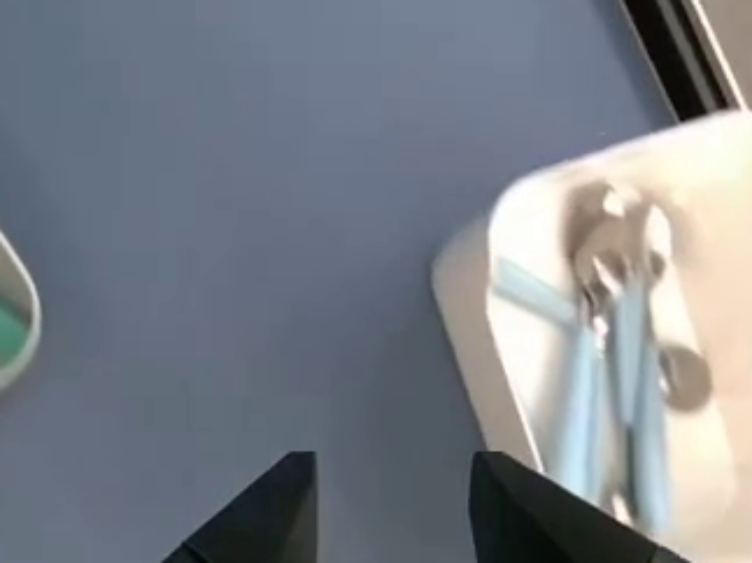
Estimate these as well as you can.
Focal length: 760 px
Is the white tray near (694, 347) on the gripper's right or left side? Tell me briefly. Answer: Right for the white tray near (694, 347).
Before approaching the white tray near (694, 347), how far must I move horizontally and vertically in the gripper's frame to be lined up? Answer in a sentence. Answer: Move 16.6 cm to the right and 6.8 cm down.
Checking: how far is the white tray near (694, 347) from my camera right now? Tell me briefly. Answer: 37.6 cm.
